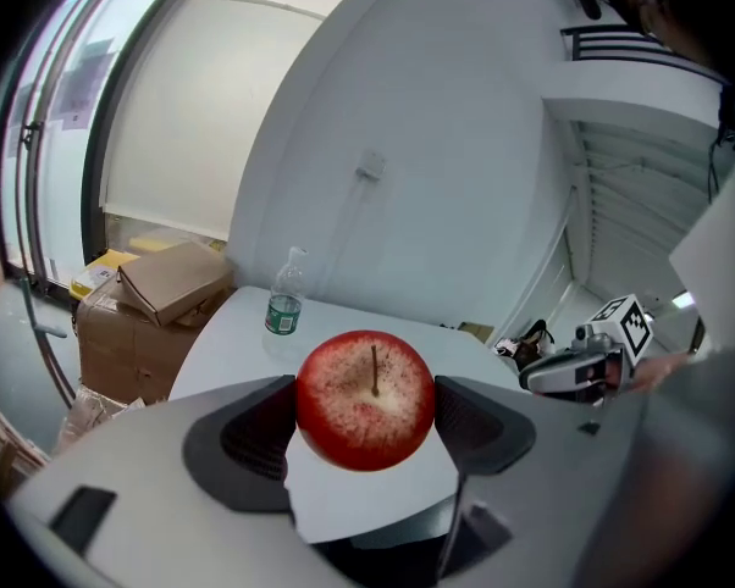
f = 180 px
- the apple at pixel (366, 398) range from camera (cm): 7.1
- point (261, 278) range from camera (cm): 57.2
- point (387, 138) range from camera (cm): 49.5
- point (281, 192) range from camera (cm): 47.2
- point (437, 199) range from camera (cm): 67.4
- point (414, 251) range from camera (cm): 75.8
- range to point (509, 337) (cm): 241.2
